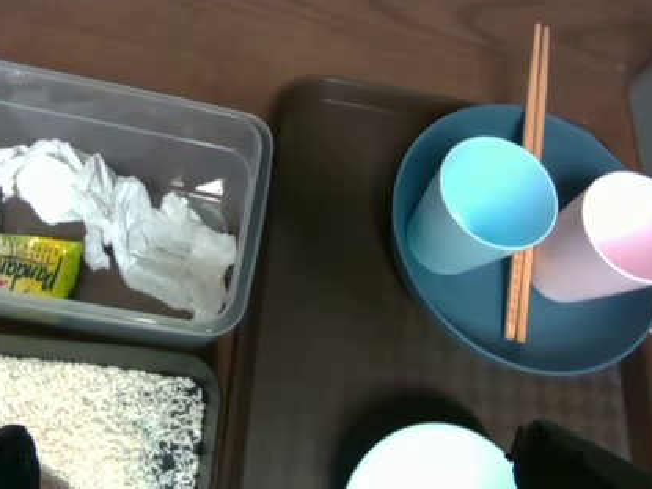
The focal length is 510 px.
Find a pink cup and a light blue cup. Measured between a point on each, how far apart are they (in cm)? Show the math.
Pink cup: pixel (619, 246), depth: about 35.8 cm
Light blue cup: pixel (483, 219), depth: about 36.5 cm
Difference in the image plane: about 9.6 cm
Depth difference = 36.5 - 35.8 = 0.7 cm
Total distance = sqrt(difference in the image plane^2 + depth difference^2) = sqrt(9.6^2 + 0.7^2) = 9.6 cm
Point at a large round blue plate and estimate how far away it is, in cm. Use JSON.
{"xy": [585, 334], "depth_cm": 36.1}
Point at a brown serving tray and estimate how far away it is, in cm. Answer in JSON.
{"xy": [351, 371], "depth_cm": 35.1}
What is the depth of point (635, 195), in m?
0.33
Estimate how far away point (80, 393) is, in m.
0.32
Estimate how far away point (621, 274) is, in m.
0.30
